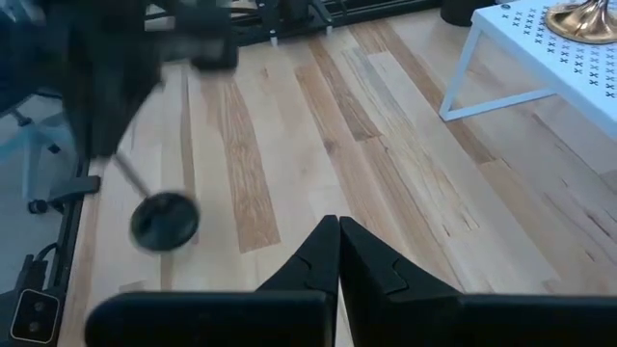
the spot at pixel (390, 28) depth (from camera) (centimeters): 60
distance from the spot at pixel (176, 167) to the spot at pixel (390, 28) (centimeters): 47
the spot at pixel (510, 26) depth (from camera) (centimeters): 31
the spot at pixel (480, 130) distance from lens (centimeters): 43
the spot at pixel (176, 167) vs the spot at pixel (73, 24) farther: spot at pixel (176, 167)
the spot at pixel (204, 22) camera distance (centimeters): 21
